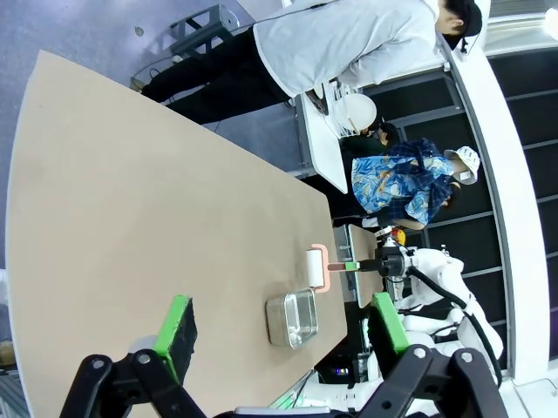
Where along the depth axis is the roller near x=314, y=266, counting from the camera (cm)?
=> Looks like 82.9 centimeters.
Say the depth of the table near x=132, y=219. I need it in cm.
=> Estimated at 40.4 centimeters.
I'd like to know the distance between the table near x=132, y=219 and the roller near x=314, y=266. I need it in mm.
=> I'd say 534 millimeters.
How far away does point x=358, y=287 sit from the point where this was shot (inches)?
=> Around 81.1 inches.
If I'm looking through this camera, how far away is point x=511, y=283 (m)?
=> About 3.427 meters.
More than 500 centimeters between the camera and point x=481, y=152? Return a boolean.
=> False
